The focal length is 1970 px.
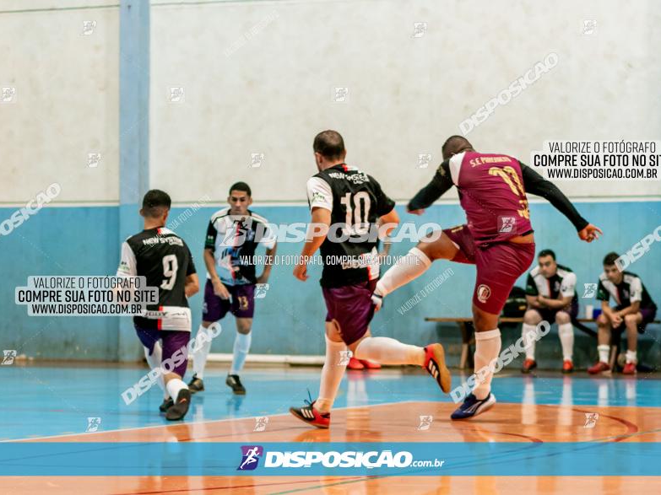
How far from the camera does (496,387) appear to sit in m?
24.7

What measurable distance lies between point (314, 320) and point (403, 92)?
417cm

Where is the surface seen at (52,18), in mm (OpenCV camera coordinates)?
(-5059, -4182, 35878)

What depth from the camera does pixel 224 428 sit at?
15353mm

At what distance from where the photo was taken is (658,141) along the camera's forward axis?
31117 mm

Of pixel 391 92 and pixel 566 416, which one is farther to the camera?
pixel 391 92

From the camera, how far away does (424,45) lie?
32848mm

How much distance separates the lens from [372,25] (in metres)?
33.2

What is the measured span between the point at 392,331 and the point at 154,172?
5.30m

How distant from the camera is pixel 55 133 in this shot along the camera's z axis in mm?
35664

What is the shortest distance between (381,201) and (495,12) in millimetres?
17433

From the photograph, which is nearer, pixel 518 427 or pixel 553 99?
pixel 518 427

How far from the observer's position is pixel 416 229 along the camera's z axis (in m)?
32.5

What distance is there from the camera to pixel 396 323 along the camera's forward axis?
108ft

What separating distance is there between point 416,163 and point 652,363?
516 cm

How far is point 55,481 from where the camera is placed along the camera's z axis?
34.2 feet

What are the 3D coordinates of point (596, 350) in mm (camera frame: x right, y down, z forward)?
(4261, 1650, 31519)

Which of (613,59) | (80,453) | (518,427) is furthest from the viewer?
(613,59)

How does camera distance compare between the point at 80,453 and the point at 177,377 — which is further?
the point at 177,377

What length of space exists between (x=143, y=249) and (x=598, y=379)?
1184 cm

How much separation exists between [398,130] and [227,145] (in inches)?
127

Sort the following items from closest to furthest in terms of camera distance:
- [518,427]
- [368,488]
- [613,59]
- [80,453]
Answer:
[368,488], [80,453], [518,427], [613,59]

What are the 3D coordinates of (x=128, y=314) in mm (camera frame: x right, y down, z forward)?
(-3393, 1136, 33117)
